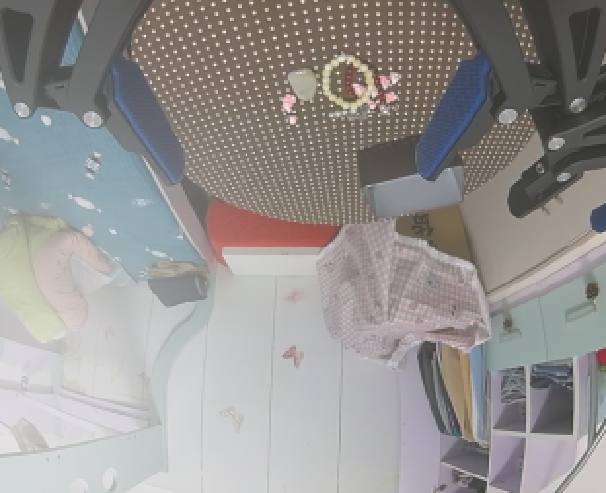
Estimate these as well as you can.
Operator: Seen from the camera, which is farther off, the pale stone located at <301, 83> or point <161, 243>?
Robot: Point <161, 243>.
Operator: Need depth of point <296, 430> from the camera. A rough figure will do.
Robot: About 140 cm.
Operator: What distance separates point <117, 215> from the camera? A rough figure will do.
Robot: About 105 cm.
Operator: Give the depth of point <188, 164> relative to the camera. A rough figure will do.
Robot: About 42 cm.
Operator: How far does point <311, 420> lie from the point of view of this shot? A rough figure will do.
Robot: About 143 cm.
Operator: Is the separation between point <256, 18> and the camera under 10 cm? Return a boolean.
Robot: False
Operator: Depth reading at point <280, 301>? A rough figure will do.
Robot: About 173 cm.
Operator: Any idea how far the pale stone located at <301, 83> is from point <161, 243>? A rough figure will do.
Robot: About 122 cm.
